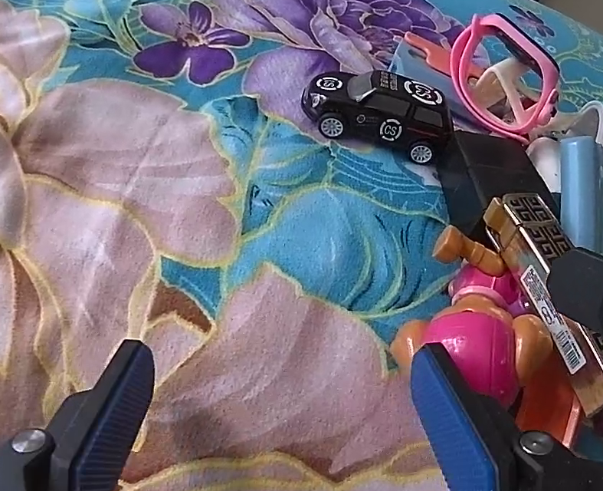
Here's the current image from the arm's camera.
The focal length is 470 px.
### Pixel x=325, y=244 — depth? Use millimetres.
172 millimetres

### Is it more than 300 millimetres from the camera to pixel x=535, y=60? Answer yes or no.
no

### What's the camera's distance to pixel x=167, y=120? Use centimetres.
19.2 centimetres

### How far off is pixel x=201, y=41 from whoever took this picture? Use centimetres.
23.5 centimetres

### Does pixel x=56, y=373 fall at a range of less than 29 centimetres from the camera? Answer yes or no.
yes

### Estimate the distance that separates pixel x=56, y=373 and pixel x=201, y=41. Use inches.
7.4 inches

